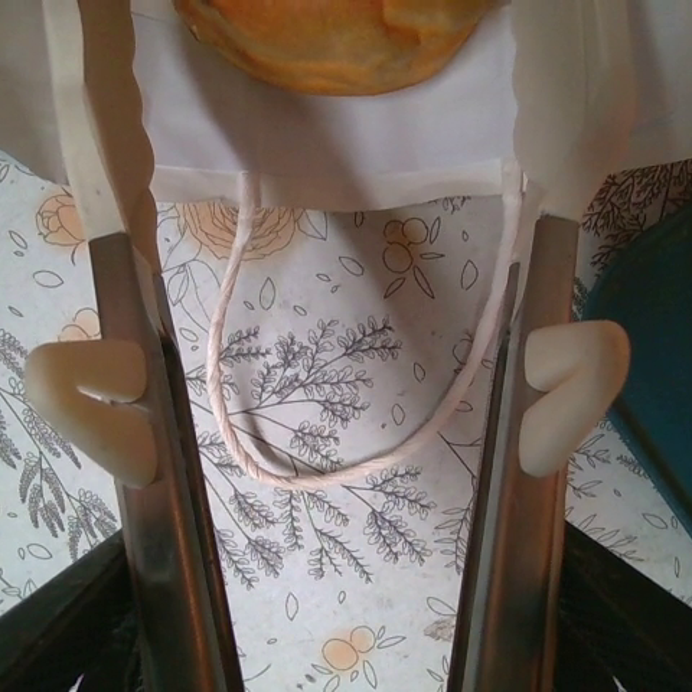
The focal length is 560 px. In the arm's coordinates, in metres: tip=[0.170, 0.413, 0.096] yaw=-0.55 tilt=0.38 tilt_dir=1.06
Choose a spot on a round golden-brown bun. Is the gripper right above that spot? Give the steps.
Round golden-brown bun: at (307, 46)
Spot straight below the gripper: (344, 426)
Error right in the picture ≈ -0.007 m
Error up in the picture ≈ 0.107 m
Picture right, in the arm's axes = (cos(yaw), sin(yaw)) = (cos(-0.55), sin(-0.55)) = (0.853, -0.523)
Picture up, in the arm's axes = (-sin(yaw), cos(yaw)) = (0.523, 0.853)
Move = error right · picture right + error up · picture up = -0.007 · (0.853, -0.523) + 0.107 · (0.523, 0.853) = (0.050, 0.095) m
Target = tip + move = (0.170, 0.413) + (0.050, 0.095) = (0.220, 0.508) m
Length of the move = √(0.050² + 0.095²) = 0.107 m
Lined up (within 0.02 m)? 0.107 ≥ 0.02, so no
